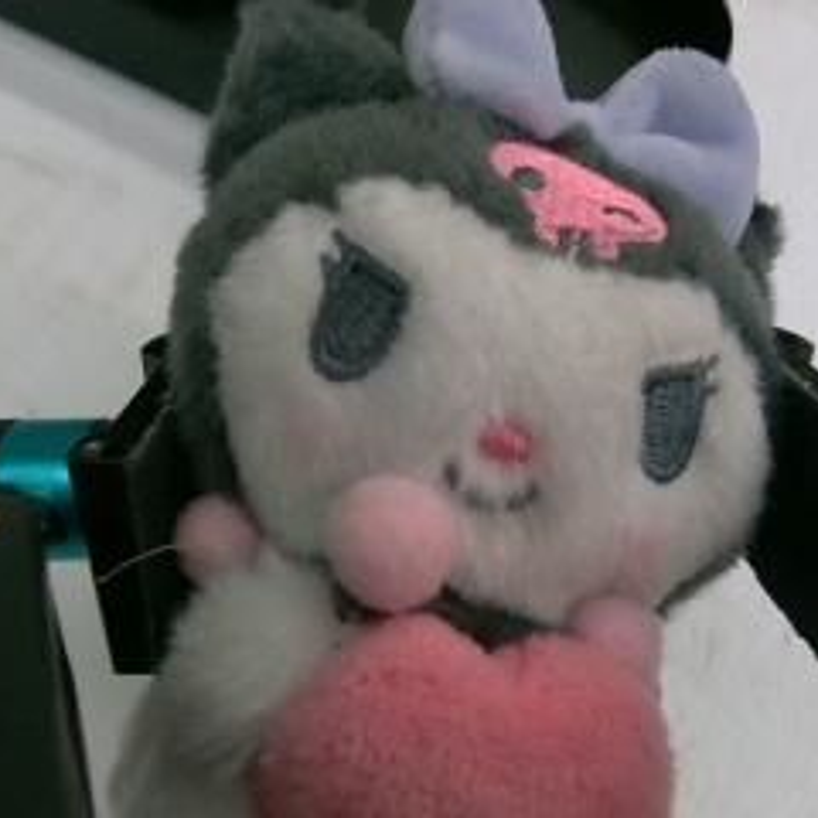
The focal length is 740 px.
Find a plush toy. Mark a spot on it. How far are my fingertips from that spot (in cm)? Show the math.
Where the fingertips would meet: at (465, 465), depth: about 11.2 cm
Plush toy: at (475, 366), depth: about 6.7 cm
Ahead = object depth - fingertip depth = 6.7 - 11.2 = -4.5 cm
Right of the fingertips: about -0.3 cm
Down from the fingertips: about -1.2 cm
Distance = sqrt(ahead^2 + right^2 + down^2) = sqrt((-4.5)^2 + (-0.3)^2 + (-1.2)^2) = 4.7 cm
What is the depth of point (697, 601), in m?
0.172
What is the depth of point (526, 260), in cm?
7.0
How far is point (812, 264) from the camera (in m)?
0.230
